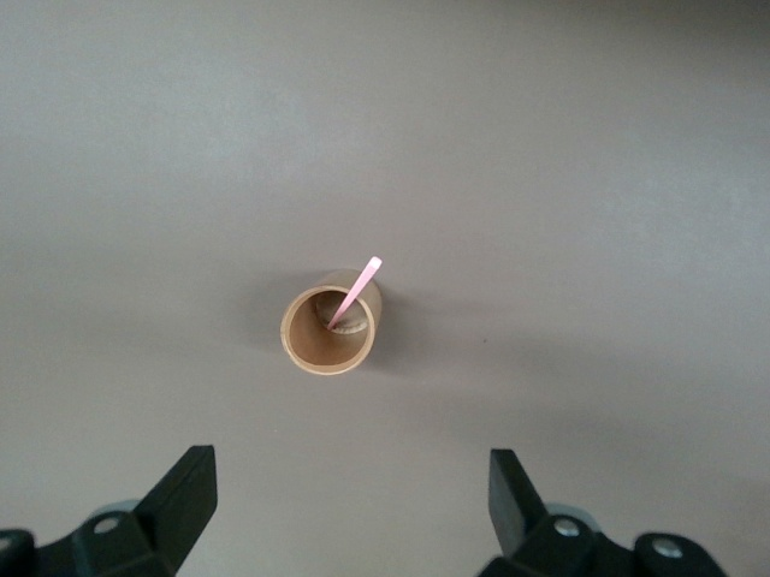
Compute the distance along the gripper's forward axis from the finger tips to the brown cup at (321,351). Measure in millimetres. Answer in a sentence.

For the fingertips to be even with the brown cup at (321,351), the arm must advance 286 mm.

Work out how far left or right the brown cup at (321,351) is from the claw. Measure in millimetres. Answer in a sentence.

The lateral move that lines the hand up with the brown cup at (321,351) is 51 mm to the left.

